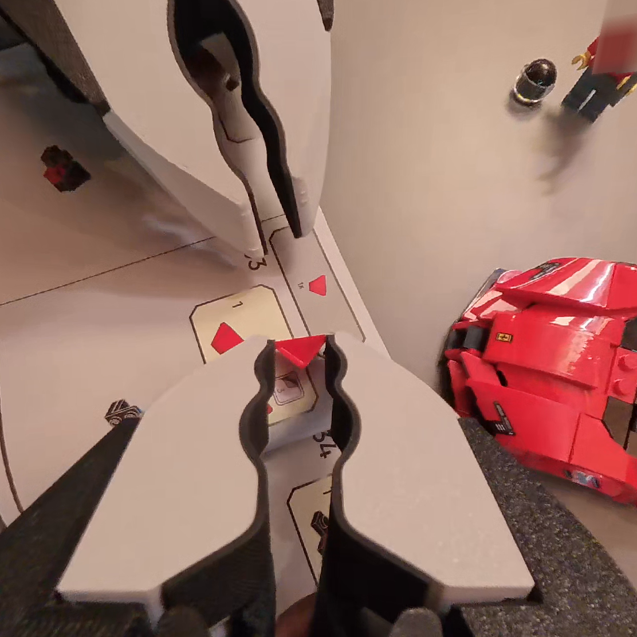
Please tell me the depth of the point at (x=52, y=309) as seen from the camera. Report lengths in cm. Write numbers in words. Fifteen centimetres
Estimate the camera's range to the page at (x=90, y=298). Report lengths in cm. Write numbers in words. Fifteen centimetres
How far is the small red wedge-shaped brick at (x=298, y=350) from me, looking through this camera (cm)? Write numbers in words. Fourteen centimetres
Estimate the distance between the camera and the point at (x=13, y=296). Report lengths in cm. Write numbers in words. Sixteen centimetres
Which has the larger distance to the camera, the point at (x=421, y=187) or the point at (x=487, y=603)? The point at (x=421, y=187)
Give me the range from the camera to the point at (x=353, y=261). Report lengths in cm. Write numbers in words. Eighteen centimetres
Now determine: the point at (x=414, y=219) or the point at (x=18, y=506), which is farther from the camera? The point at (x=414, y=219)
How far off is the small red wedge-shaped brick at (x=298, y=350) from the page at (x=90, y=298) (cm)? Write numbers in words. Seven centimetres
